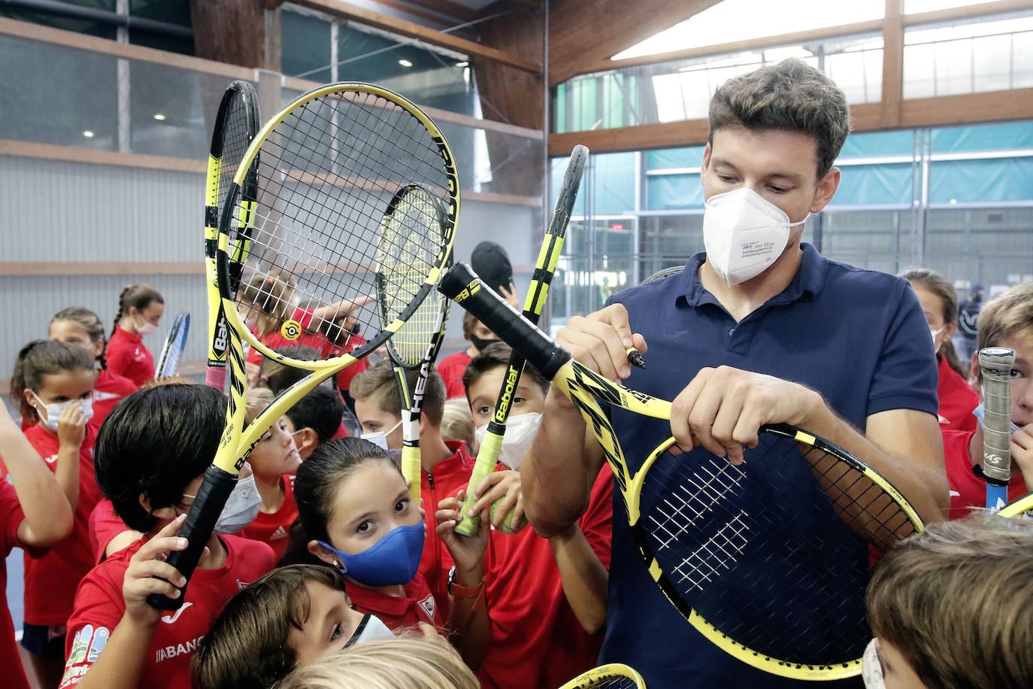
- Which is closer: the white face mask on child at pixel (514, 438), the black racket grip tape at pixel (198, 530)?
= black racket grip tape
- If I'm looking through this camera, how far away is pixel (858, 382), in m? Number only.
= 1.127
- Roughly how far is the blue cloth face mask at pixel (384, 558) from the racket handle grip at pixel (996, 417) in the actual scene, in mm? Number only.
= 799
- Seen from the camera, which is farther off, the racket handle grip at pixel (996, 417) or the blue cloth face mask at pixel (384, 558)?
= blue cloth face mask
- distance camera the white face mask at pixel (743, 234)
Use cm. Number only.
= 117.7
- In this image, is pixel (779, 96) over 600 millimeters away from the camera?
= Yes
